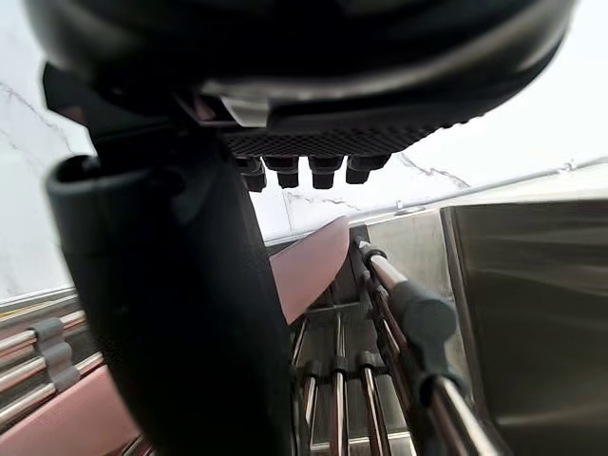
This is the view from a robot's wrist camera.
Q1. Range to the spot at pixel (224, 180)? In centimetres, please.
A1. approx. 5.8 cm

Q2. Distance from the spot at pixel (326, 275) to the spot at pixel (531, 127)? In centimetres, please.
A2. approx. 36.3 cm

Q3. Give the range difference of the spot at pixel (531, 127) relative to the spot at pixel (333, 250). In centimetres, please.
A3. approx. 18.2 cm

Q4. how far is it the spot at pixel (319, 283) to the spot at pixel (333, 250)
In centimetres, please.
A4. approx. 2.4 cm

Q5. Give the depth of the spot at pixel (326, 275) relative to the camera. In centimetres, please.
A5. approx. 16.8 cm

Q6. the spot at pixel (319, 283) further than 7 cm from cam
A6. yes

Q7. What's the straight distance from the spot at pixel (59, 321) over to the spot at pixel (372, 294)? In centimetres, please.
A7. approx. 18.8 cm

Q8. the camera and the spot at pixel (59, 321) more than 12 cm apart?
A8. yes

